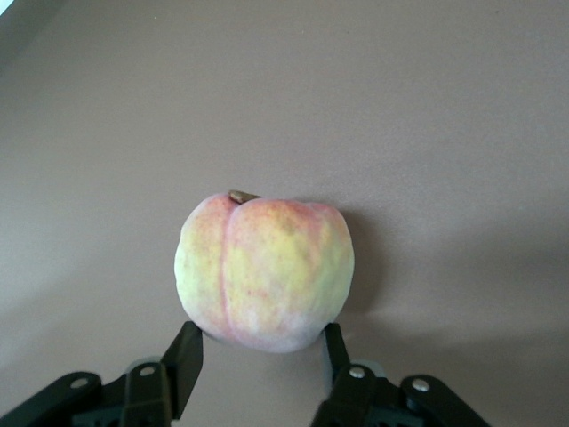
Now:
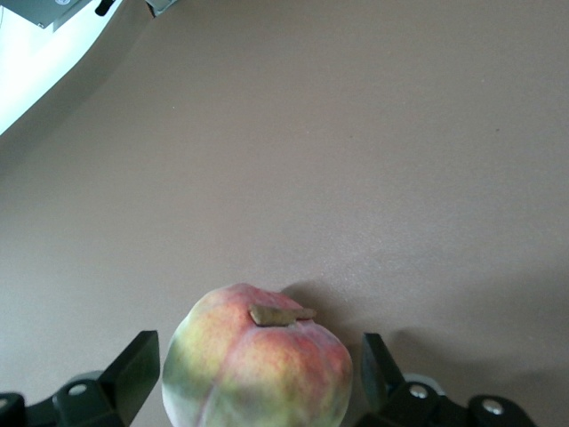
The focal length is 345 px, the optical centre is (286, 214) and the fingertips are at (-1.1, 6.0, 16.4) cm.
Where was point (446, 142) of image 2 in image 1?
[445, 30]
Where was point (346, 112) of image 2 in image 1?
[342, 7]
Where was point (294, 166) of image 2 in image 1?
[291, 69]
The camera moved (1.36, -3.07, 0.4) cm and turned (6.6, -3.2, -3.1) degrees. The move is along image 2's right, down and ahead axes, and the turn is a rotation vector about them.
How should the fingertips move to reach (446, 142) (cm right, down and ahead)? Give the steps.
In image 1: (445, 30)
Lens distortion: small
Without the rotation = (445, 30) rotated by (-6.6, 3.2, 3.1) degrees = (469, 83)
Parallax in y = 83 - 142 = -59 px
Pixels from centre = 83 - 214 = -131 px
Depth = (focal length * move down - pixels from centre * move ahead) / parallax = (345 * (-3.07) - (-131) * 0.4) / (-59) = (-1059.15 - (-52.4)) / (-59) = -1006.75 / (-59) = 17.1 cm
Right of the camera = (x - centre x) * depth / focal length = (446 - 286) * 17.1 / 345 = 7.9 cm
Down from the camera = (y - centre y) * depth / focal length = (142 - 214) * 17.1 / 345 = -3.6 cm
From the fingertips = (right, down, depth) - fingertips = (7.9, -3.6, 17.1) - (-1.1, 6.0, 16.4) = (9.0, -9.6, 0.7) cm
Between the fingers? no
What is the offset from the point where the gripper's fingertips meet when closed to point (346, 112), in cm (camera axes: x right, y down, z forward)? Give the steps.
In image 1: (342, 7)
Lens distortion: small
Without the rotation = (342, 7) rotated by (-6.6, 3.2, 3.1) degrees = (368, 59)
Parallax in y = 59 - 112 = -53 px
Pixels from centre = 59 - 214 = -155 px
Depth = (focal length * move down - pixels from centre * move ahead) / parallax = (345 * (-3.07) - (-155) * 0.4) / (-53) = (-1059.15 - (-62)) / (-53) = -997.15 / (-53) = 18.8 cm
Right of the camera = (x - centre x) * depth / focal length = (346 - 286) * 18.8 / 345 = 3.3 cm
Down from the camera = (y - centre y) * depth / focal length = (112 - 214) * 18.8 / 345 = -5.6 cm
From the fingertips = (right, down, depth) - fingertips = (3.3, -5.6, 18.8) - (-1.1, 6.0, 16.4) = (4.4, -11.6, 2.4) cm
Between the fingers? no
